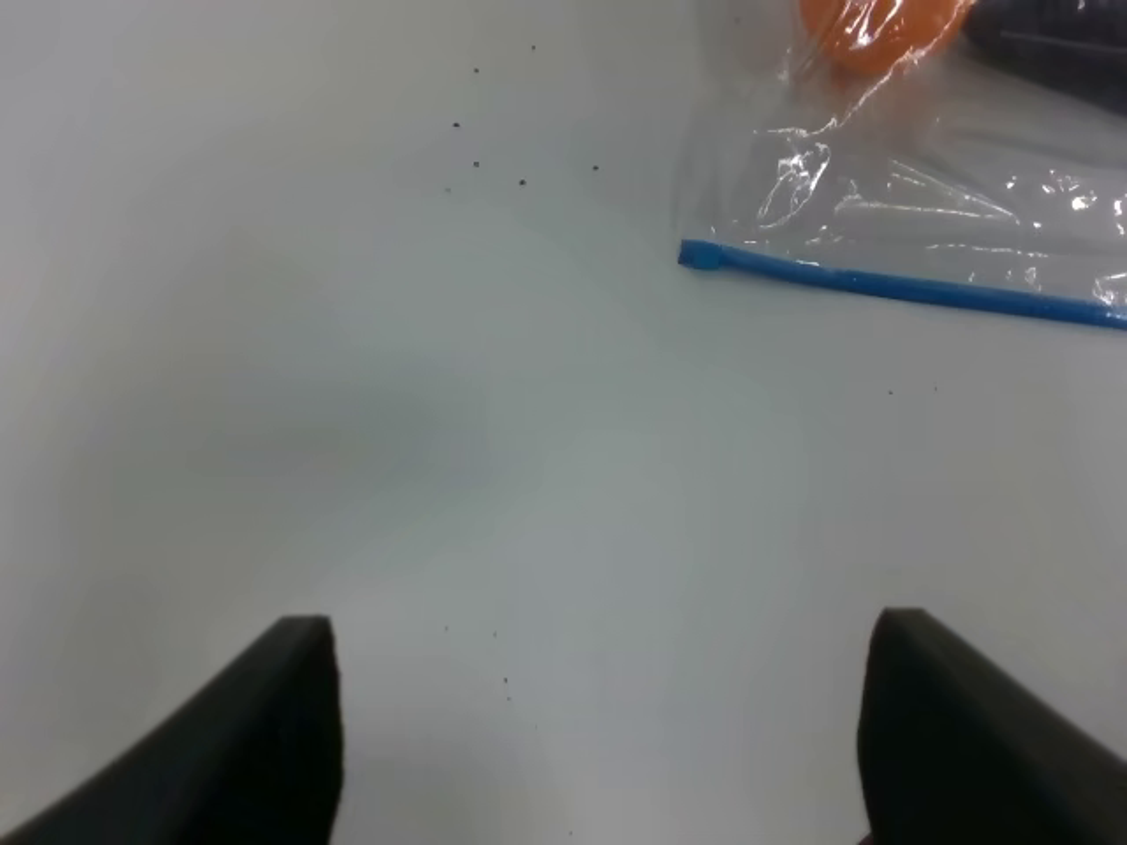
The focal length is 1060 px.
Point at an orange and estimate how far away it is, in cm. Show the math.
Position in the image: (863, 36)
Edge pixels: (814, 37), (953, 37)
Apparent size = 953 - 814 = 139 px
Actual size ~ 6.3 cm
Depth = focal length * actual size / apparent size = 1060 * 6.3 / 139 = 48.0 cm
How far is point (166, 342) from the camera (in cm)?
43.4
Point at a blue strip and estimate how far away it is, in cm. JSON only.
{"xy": [698, 254], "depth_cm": 45.5}
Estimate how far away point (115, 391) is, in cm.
42.5
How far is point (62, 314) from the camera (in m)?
0.438
